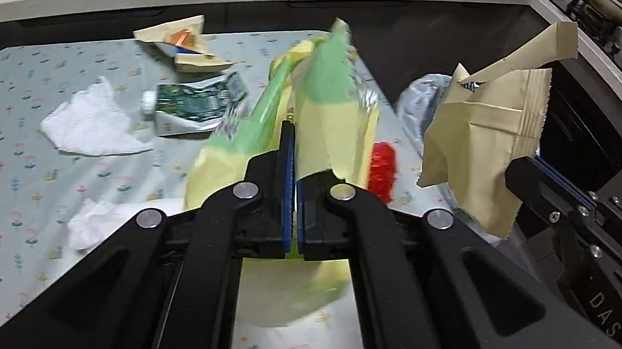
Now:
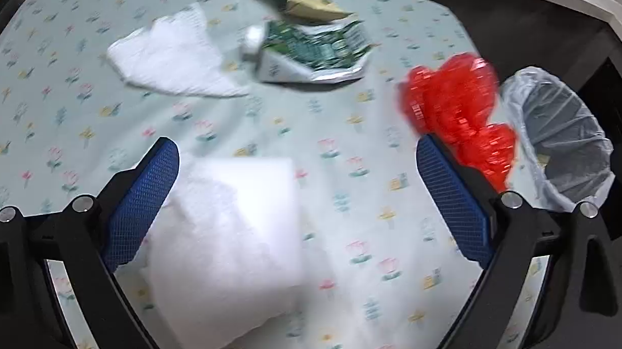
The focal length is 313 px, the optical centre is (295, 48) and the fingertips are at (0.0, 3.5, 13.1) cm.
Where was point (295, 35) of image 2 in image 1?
[185, 91]
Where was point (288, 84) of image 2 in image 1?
[183, 136]
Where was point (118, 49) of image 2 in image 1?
[48, 124]
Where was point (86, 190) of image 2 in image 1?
[45, 242]
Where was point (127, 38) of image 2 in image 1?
[54, 113]
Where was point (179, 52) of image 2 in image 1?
[95, 120]
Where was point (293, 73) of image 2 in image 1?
[183, 127]
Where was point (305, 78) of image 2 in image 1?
[194, 129]
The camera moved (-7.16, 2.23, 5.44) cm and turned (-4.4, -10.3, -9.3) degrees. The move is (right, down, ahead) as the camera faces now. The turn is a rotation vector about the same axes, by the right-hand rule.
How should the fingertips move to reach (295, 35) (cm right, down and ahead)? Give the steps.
In image 1: (185, 91)
Lens distortion: too large to triangulate
Depth ≈ 32.5 cm
Right of the camera = (x − centre x) × depth ÷ focal length = (295 − 295) × 32.5 ÷ 313 = 0.0 cm
Down from the camera = (y − centre y) × depth ÷ focal length = (35 − 48) × 32.5 ÷ 313 = -1.3 cm
Offset = (right, down, depth) − fingertips = (0.0, -1.3, 32.5) − (0.0, 3.5, 13.1) = (0.0, -4.8, 19.4) cm
Between the fingers? no
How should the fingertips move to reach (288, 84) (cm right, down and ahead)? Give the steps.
In image 1: (183, 136)
Lens distortion: too large to triangulate
Depth ≈ 31.0 cm
Right of the camera ≈ -0.6 cm
Down from the camera ≈ 3.7 cm
Offset = (right, down, depth) − fingertips = (-0.6, 3.7, 31.0) − (0.0, 3.5, 13.1) = (-0.6, 0.2, 17.9) cm
Between the fingers? no
